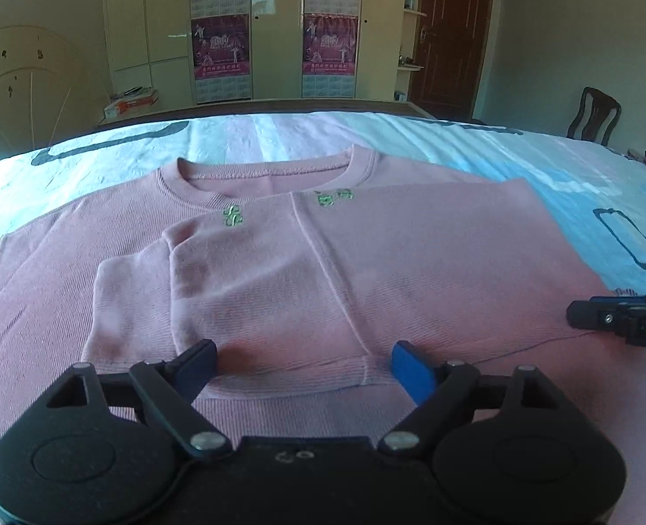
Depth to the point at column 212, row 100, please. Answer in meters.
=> approx. 2.005 meters
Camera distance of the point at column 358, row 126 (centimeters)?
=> approx. 39.3 centimeters
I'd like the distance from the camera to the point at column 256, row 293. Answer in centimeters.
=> approx. 18.1 centimeters
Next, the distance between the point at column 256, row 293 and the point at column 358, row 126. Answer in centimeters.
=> approx. 29.7 centimeters
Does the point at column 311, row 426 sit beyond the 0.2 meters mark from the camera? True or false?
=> false
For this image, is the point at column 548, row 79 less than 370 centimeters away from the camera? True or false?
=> true
